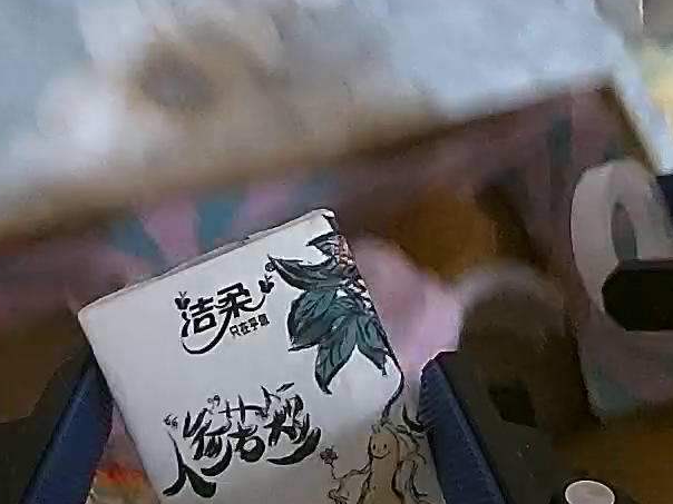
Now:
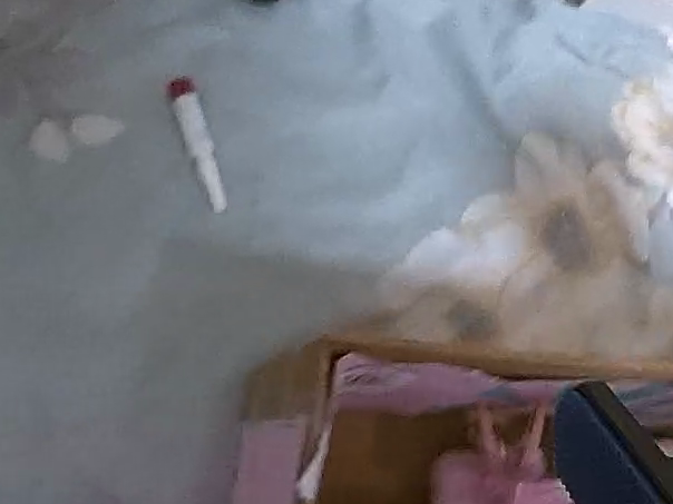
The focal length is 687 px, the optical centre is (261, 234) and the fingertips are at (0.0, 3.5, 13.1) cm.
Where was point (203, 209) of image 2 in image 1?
out of view
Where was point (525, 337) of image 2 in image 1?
[150, 198]
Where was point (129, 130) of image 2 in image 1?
out of view
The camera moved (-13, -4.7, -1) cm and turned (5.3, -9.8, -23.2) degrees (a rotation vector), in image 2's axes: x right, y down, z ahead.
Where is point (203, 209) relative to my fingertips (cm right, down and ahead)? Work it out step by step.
Match in image 1: out of view, so can't triangulate
Estimated depth ≈ 30.8 cm
Right of the camera = (x − centre x) × depth / focal length = (203 − 261) × 30.8 / 687 = -2.6 cm
Down from the camera = (y − centre y) × depth / focal length = (209 − 234) × 30.8 / 687 = -1.1 cm
Offset = (right, down, depth) − fingertips = (-2.6, -1.1, 30.8) − (0.0, 3.5, 13.1) = (-2.6, -4.6, 17.7) cm
Between the fingers? no
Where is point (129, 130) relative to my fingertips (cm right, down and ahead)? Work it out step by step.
Match in image 1: out of view, so can't triangulate
Estimated depth ≈ 31.2 cm
Right of the camera = (x − centre x) × depth / focal length = (129 − 261) × 31.2 / 687 = -6.0 cm
Down from the camera = (y − centre y) × depth / focal length = (130 − 234) × 31.2 / 687 = -4.7 cm
Offset = (right, down, depth) − fingertips = (-6.0, -4.7, 31.2) − (0.0, 3.5, 13.1) = (-6.0, -8.2, 18.1) cm
Between the fingers? no
